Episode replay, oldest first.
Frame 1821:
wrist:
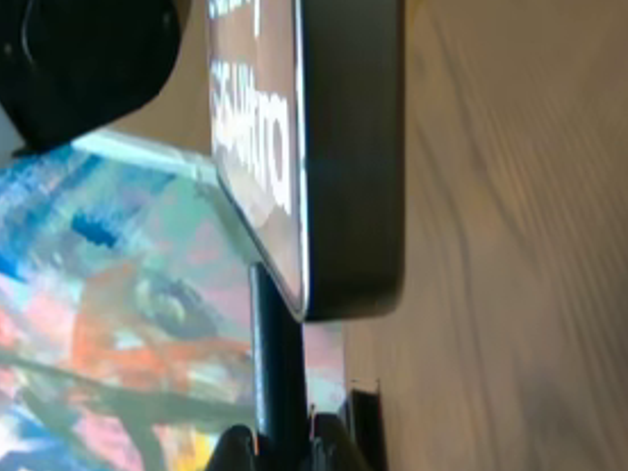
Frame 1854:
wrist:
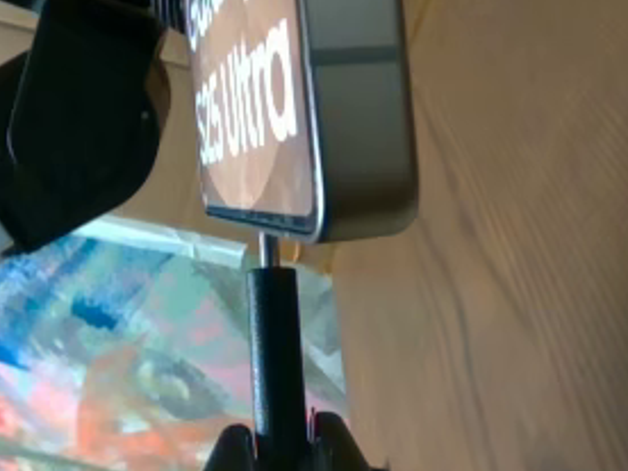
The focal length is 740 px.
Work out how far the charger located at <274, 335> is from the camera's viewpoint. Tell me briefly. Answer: That's 9.0 centimetres.
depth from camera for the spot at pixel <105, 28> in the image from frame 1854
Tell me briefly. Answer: 22.9 centimetres or so.
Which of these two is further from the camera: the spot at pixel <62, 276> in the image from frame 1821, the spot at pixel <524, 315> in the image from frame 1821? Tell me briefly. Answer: Farther: the spot at pixel <62, 276> in the image from frame 1821
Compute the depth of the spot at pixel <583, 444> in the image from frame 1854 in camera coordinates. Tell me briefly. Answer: It's roughly 33.3 centimetres from the lens.
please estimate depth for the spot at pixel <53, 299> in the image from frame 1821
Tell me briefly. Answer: It's 99.5 centimetres away.
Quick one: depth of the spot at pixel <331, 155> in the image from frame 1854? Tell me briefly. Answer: 6.0 centimetres.
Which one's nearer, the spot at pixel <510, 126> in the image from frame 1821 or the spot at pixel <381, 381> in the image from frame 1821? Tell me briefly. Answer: I'd say the spot at pixel <510, 126> in the image from frame 1821.
